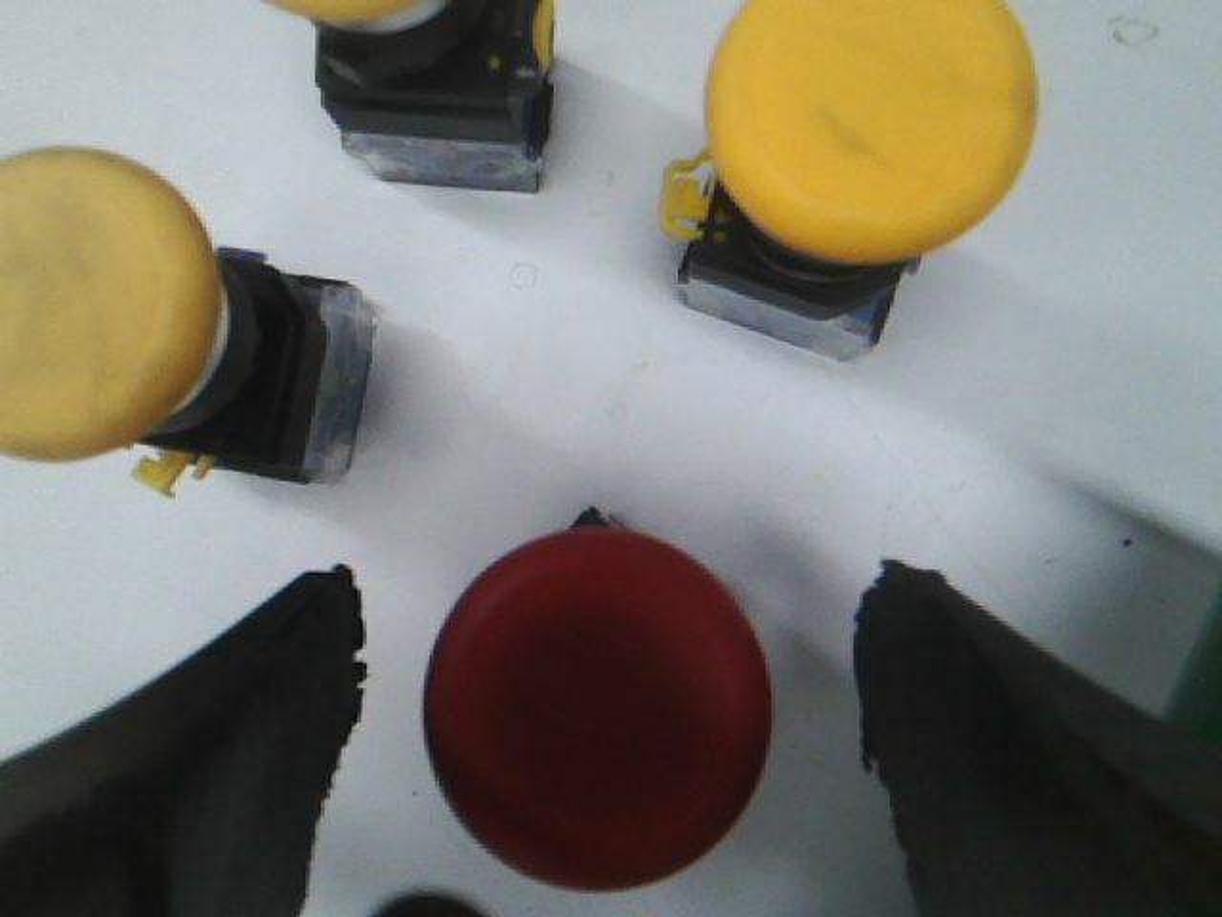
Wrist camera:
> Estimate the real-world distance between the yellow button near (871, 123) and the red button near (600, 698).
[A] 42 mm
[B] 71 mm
B
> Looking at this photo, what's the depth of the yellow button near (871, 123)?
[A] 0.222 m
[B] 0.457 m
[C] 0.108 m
C
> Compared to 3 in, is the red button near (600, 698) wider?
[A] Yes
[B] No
B
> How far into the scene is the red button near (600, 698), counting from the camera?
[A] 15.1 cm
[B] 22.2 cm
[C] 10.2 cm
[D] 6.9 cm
C
